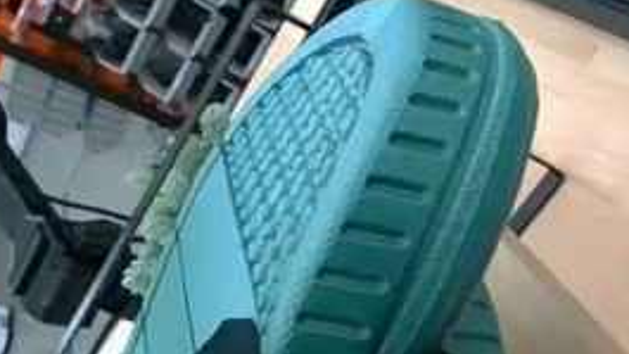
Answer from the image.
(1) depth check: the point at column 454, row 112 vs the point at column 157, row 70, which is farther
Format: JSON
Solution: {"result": "point at column 157, row 70"}
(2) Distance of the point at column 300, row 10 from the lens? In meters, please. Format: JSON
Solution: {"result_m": 0.740}
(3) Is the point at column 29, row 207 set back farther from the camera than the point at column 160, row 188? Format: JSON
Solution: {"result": true}
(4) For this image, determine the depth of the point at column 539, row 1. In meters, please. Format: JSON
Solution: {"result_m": 0.448}
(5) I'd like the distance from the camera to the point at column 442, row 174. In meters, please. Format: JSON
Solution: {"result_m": 0.089}
